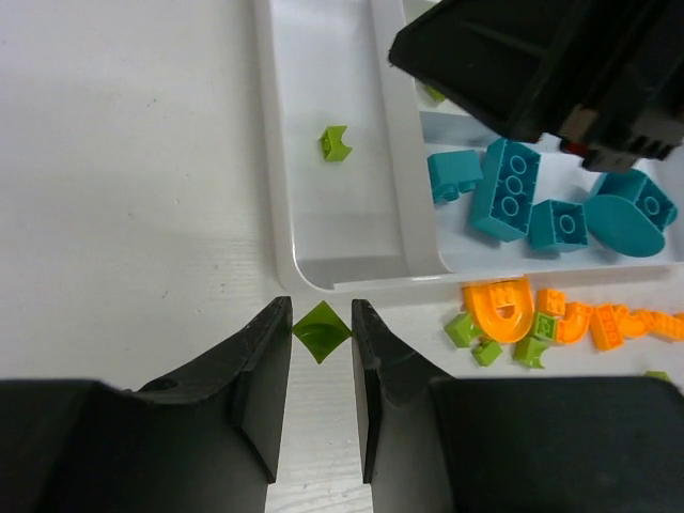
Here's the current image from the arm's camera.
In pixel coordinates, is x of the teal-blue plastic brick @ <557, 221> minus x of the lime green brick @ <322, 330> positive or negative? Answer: positive
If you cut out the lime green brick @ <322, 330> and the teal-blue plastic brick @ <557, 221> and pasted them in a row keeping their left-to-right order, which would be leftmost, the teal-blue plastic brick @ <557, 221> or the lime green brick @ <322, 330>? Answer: the lime green brick
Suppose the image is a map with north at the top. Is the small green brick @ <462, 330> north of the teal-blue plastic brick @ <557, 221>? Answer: no
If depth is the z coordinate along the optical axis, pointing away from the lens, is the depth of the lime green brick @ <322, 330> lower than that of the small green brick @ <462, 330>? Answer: yes
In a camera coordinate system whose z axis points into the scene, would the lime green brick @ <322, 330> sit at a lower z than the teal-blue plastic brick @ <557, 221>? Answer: yes
